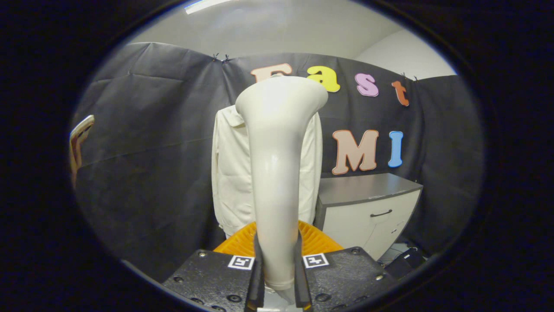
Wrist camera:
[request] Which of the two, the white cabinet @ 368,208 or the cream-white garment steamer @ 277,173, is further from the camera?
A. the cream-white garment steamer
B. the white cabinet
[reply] B
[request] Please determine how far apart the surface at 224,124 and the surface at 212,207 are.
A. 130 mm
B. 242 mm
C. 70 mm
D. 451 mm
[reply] D
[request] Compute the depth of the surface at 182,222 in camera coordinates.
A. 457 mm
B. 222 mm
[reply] A
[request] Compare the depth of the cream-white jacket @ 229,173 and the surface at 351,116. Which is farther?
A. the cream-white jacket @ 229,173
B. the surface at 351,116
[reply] B
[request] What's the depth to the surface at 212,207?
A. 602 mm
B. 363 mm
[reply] A
